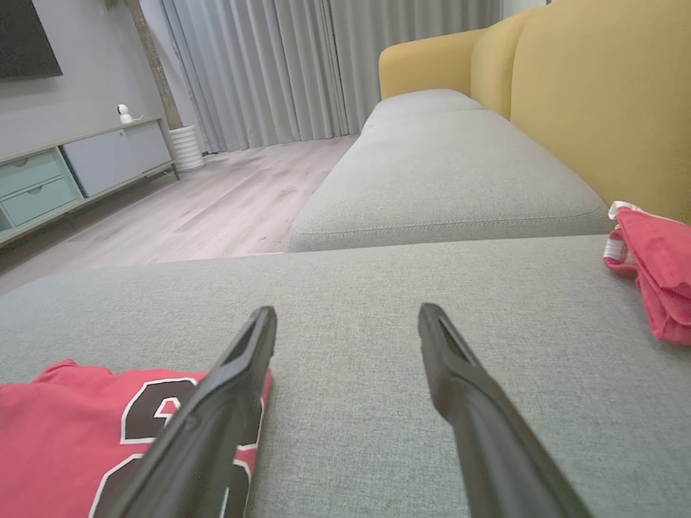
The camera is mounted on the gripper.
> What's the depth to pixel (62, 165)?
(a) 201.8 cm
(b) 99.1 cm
(a)
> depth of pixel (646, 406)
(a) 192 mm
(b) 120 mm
(a)
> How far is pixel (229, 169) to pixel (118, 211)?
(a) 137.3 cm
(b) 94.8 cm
(b)
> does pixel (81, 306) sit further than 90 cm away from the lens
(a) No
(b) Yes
(a)
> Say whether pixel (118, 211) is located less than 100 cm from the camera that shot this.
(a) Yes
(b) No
(b)
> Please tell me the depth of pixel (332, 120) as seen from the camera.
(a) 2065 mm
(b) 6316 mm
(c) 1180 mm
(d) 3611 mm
(d)
